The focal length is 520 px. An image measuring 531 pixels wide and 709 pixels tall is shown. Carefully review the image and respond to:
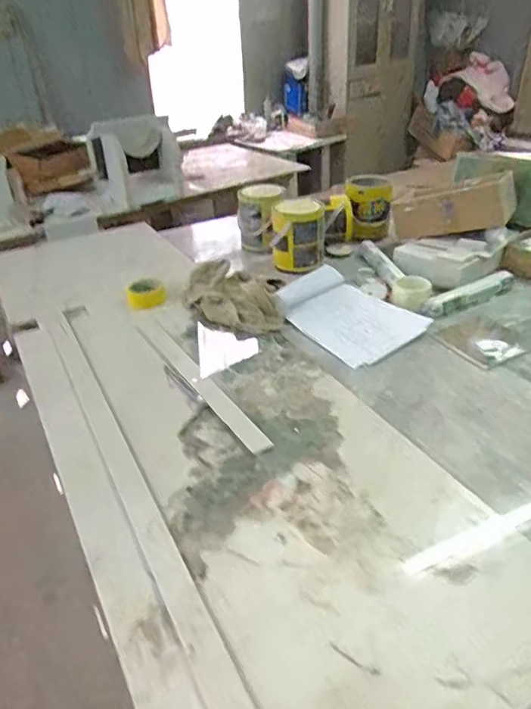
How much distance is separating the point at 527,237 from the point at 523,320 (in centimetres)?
34.3

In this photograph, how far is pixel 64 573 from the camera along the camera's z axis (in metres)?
1.807

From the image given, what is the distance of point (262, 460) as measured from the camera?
0.833 m

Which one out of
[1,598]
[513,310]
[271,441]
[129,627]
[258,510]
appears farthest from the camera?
[1,598]

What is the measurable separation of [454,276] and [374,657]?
0.944 m

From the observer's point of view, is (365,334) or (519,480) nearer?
(519,480)

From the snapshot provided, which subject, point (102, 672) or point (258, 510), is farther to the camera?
point (102, 672)

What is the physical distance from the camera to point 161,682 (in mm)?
568

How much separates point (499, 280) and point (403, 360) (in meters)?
0.376

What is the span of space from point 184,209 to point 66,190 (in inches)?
22.02

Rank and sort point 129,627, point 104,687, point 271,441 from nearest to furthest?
point 129,627 < point 271,441 < point 104,687

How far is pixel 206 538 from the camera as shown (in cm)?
71.3

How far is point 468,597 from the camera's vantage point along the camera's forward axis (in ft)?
2.098

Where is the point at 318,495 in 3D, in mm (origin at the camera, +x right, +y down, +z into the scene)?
(78, 208, 763)

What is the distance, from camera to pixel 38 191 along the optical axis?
2.482m

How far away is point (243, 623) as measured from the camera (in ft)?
2.035

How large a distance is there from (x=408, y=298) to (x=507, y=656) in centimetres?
79.2

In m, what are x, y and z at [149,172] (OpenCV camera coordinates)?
(-0.541, -0.847, 2.409)

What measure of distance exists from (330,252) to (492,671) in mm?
1186

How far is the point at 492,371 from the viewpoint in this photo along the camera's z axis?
100.8 centimetres

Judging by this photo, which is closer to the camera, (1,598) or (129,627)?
(129,627)

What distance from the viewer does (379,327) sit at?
1128 millimetres

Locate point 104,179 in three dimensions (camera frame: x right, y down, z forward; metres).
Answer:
(-0.729, -0.790, 2.336)
